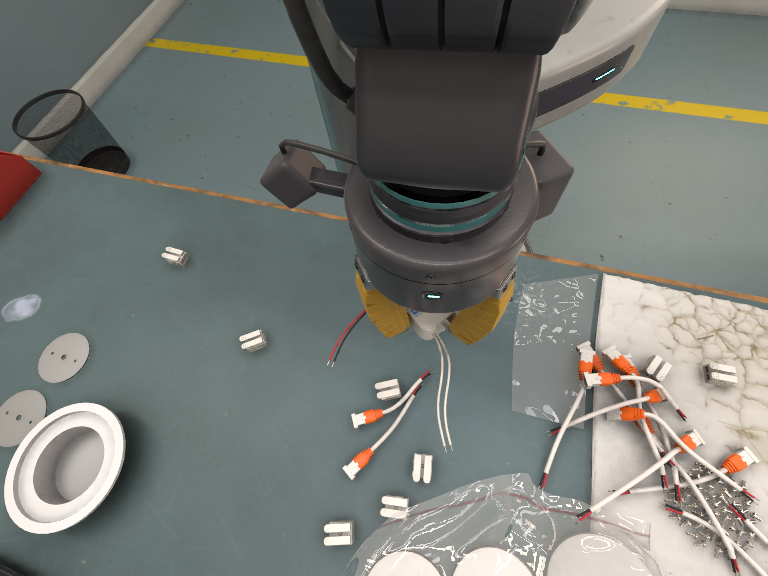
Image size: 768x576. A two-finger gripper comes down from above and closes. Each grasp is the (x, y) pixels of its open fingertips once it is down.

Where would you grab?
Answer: [[392, 531], [397, 482]]

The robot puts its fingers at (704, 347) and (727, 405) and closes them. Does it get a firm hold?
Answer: Yes

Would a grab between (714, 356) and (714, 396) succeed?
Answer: Yes

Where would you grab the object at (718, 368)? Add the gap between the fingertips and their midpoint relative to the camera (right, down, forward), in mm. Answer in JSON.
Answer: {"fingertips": [[713, 356], [718, 396]], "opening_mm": 39, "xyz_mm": [315, 84, 358]}

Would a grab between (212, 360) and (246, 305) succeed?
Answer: No

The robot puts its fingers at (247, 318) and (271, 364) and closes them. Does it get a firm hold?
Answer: Yes

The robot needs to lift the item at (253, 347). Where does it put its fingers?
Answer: [[251, 327], [260, 358]]

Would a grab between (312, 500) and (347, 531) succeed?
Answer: No

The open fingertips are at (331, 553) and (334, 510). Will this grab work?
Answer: Yes

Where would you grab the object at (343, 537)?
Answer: [[339, 558], [340, 506]]

